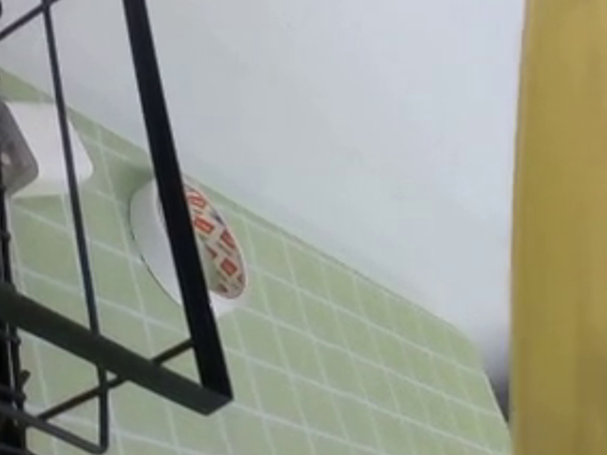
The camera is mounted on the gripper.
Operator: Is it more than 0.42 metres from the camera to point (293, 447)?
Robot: yep
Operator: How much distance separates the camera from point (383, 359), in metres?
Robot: Looks like 0.994 metres.
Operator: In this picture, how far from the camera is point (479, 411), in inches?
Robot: The depth is 43.1 inches.
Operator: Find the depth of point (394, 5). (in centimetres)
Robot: 82.0 centimetres or so.
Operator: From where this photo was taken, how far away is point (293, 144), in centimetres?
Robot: Around 89.9 centimetres.
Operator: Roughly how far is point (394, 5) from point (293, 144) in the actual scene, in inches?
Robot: The distance is about 5.1 inches.
